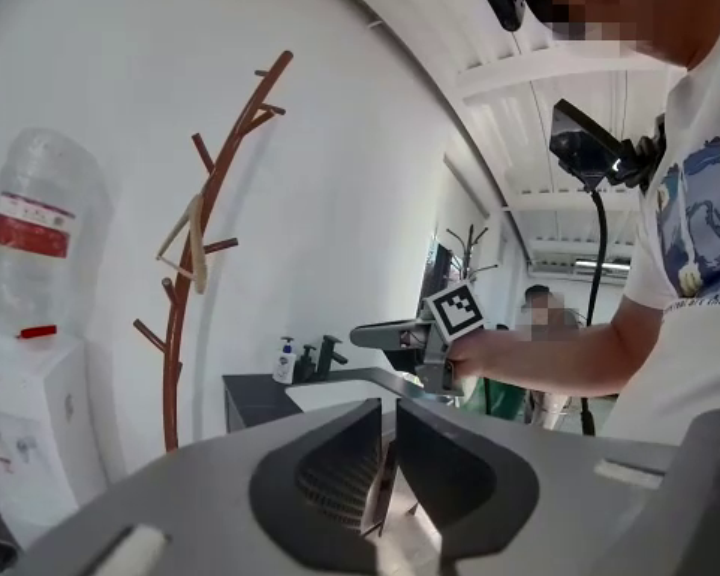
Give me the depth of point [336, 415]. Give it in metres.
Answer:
0.091m
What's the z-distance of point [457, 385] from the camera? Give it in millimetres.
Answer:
285mm
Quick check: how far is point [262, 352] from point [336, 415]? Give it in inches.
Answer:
32.8in
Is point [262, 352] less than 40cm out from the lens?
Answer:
No
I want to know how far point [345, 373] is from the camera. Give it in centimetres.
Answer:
104.8cm
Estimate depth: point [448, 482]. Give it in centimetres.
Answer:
6.4cm
